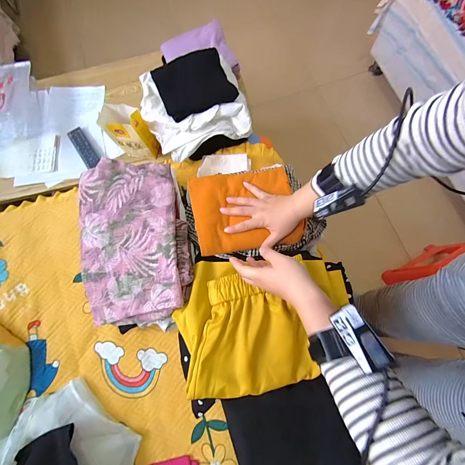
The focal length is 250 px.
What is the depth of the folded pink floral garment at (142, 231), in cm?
54.0
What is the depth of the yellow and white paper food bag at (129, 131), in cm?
73.5
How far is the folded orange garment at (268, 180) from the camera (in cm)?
52.0
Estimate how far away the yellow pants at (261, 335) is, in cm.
46.9
